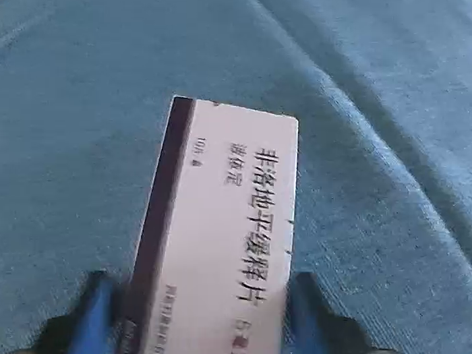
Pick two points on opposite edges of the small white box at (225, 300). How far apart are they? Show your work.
Real span ≈ 4.4 cm
Edges: (130, 282), (284, 312)
Apparent span = sqrt((284 - 130)^2 + (312 - 282)^2) = 157 px
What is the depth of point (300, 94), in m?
0.165
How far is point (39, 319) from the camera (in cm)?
11.9
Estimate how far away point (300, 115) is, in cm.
16.0
